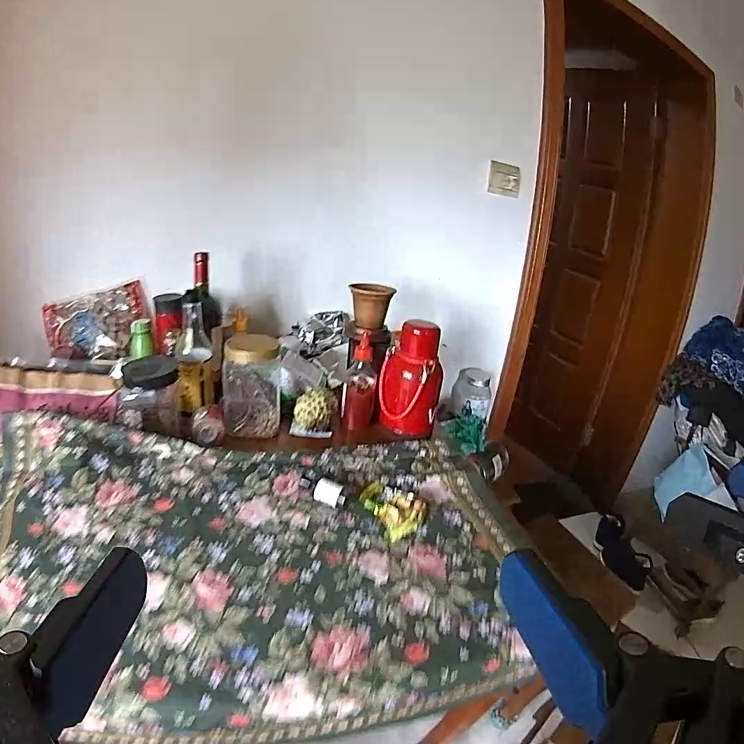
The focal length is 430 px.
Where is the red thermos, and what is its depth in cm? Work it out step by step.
Location: (410, 378)
Opposite edges: (399, 435), (423, 320)
Span in pixels = sqrt((423 - 399)^2 + (435 - 320)^2) = 117 px
Physical span ≈ 19.6 cm
Distance = focal length * physical span / span in pixels = 430 * 19.6 / 117 = 72.0 cm
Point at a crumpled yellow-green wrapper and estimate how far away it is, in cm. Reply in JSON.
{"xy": [398, 513], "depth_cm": 55.0}
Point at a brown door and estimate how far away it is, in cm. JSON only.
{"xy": [595, 261], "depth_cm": 147.2}
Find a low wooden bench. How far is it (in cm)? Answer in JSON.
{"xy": [582, 575], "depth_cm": 81.0}
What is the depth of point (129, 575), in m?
0.097
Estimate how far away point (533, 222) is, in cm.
91.3
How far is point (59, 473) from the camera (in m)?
0.532
